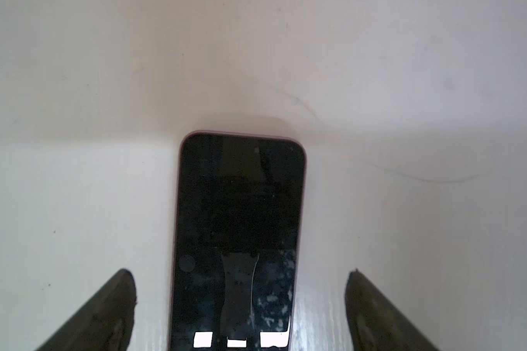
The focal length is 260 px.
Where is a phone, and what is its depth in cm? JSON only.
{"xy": [240, 190], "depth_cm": 14.8}
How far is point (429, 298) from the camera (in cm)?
15.7
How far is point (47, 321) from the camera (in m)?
0.15
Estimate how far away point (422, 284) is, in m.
0.16
